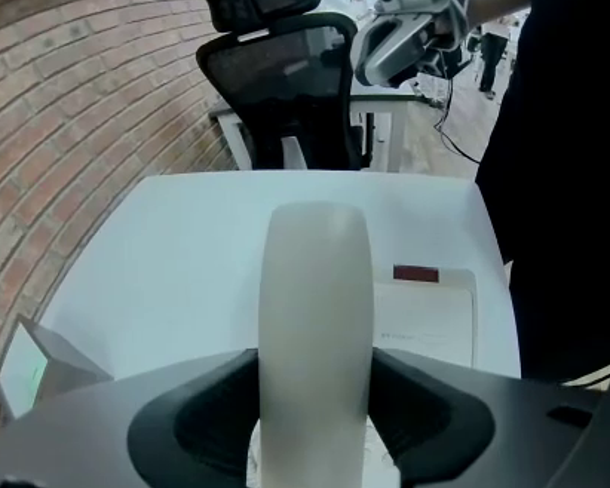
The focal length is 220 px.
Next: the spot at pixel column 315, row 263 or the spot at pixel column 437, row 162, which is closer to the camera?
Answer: spot at pixel column 315, row 263
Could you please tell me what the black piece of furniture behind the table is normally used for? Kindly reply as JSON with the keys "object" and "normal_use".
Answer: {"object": "office chair", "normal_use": "sitting on, usually while working at a desk"}
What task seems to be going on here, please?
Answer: A gripper seems to be holding or handling a long, pale object over a white table.
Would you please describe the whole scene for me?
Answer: A gripper with dark jaws is over a white table, with a long, smooth, pale object upright in the middle of the view. A flat white item with a small dark red rectangle near it lies on the table, and a grey box-like object with a light panel is at the left edge. Behind the table are a black mesh office chair and a curved-looking brick wall, with a person in dark clothes standing on the right.
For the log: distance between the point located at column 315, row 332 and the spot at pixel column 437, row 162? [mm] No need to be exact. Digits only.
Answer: 1823
